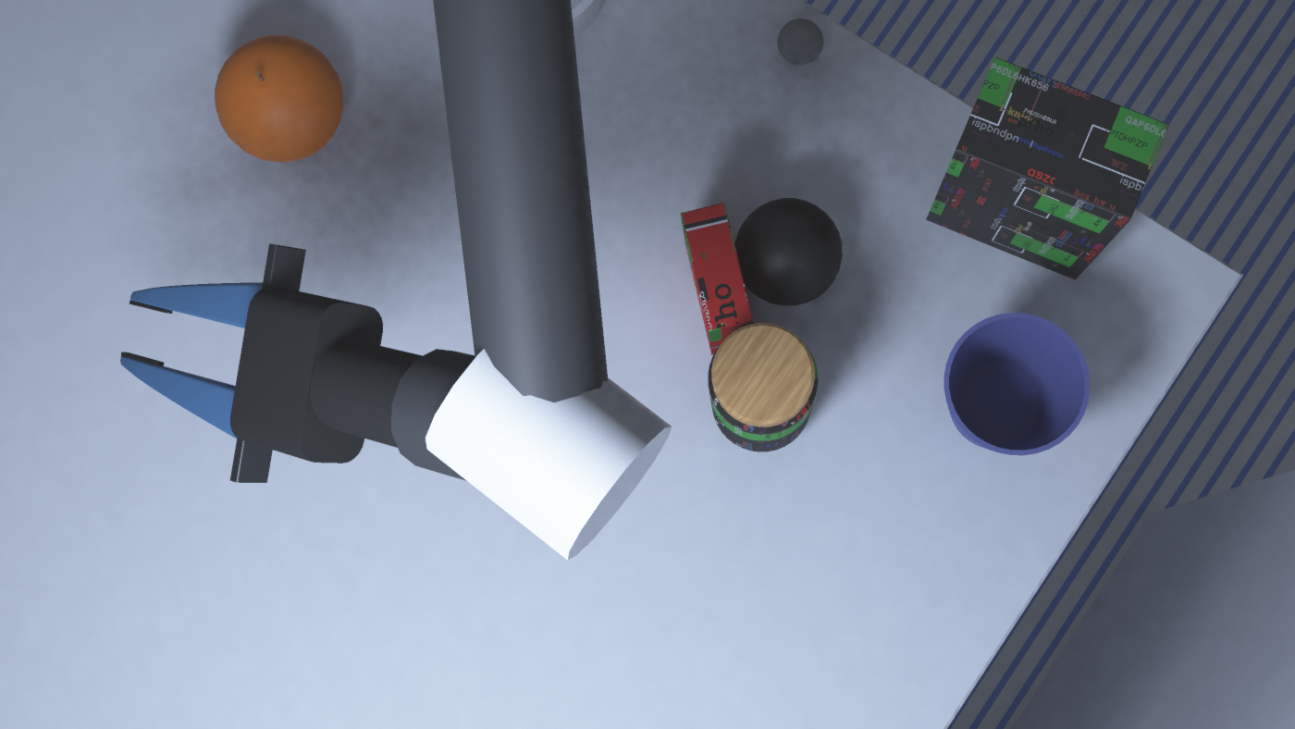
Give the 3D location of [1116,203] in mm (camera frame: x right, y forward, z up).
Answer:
(253, 866, 86)

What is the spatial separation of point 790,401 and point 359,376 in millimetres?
259

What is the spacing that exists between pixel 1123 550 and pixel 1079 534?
0.051 m

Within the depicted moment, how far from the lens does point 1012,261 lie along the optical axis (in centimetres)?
101.8

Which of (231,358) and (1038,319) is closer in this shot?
(1038,319)

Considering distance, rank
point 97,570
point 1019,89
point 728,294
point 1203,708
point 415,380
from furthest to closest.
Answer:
point 1203,708 > point 97,570 > point 728,294 > point 1019,89 > point 415,380

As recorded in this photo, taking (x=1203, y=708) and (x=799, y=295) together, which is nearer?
(x=799, y=295)

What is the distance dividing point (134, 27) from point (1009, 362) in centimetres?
61.8

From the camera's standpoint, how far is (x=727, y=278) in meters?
0.945

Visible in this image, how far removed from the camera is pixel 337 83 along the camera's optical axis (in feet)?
3.343

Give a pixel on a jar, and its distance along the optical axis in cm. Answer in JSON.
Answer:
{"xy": [762, 387], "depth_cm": 89.1}

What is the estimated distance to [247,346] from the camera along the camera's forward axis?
789 millimetres

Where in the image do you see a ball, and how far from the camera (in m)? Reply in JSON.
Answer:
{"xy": [800, 42], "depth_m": 1.020}

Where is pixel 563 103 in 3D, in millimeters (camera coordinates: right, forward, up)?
(-34, 647, 105)

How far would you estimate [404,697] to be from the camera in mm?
997

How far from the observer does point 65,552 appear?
1025mm

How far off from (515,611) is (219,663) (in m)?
0.189

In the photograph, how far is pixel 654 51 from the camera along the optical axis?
105.6 centimetres

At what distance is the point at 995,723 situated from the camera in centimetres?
179.4
